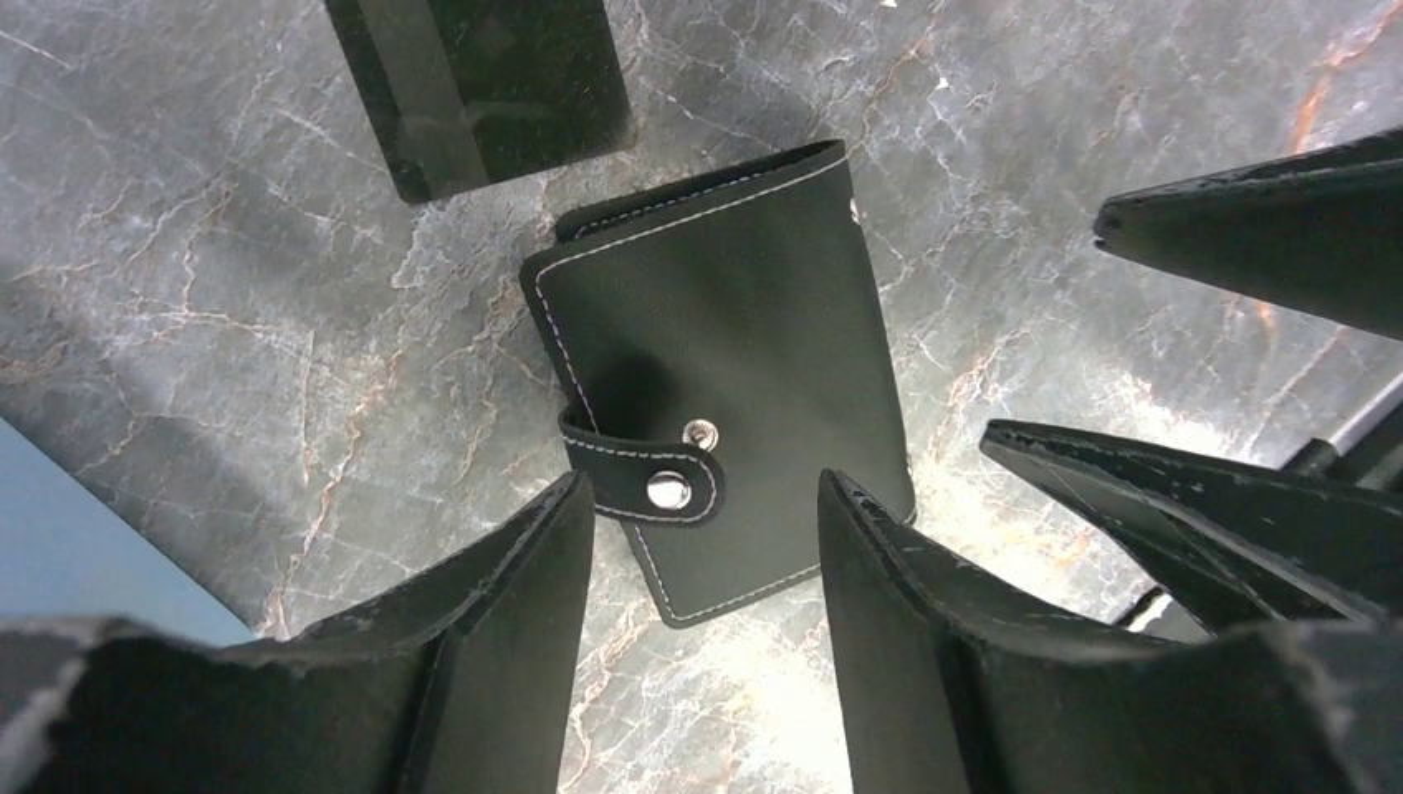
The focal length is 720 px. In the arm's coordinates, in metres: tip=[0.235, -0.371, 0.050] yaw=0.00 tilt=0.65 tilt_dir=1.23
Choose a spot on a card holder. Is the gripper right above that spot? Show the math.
Card holder: at (703, 305)
Going straight down, the gripper lands at: (693, 472)
Error right in the picture ≈ 0.006 m
Error up in the picture ≈ 0.035 m
Picture right, in the arm's axes = (cos(yaw), sin(yaw)) = (cos(0.00), sin(0.00)) = (1.000, 0.000)
Picture up, in the arm's axes = (-sin(yaw), cos(yaw)) = (0.000, 1.000)
Move = error right × picture right + error up × picture up = 0.006 × (1.000, 0.000) + 0.035 × (0.000, 1.000) = (0.006, 0.035) m
Target = tip + move = (0.235, -0.371) + (0.006, 0.035) = (0.241, -0.336) m
Length of the move = √(0.006² + 0.035²) = 0.036 m
Lined up (within 0.02 m)? 0.036 ≥ 0.02, so no
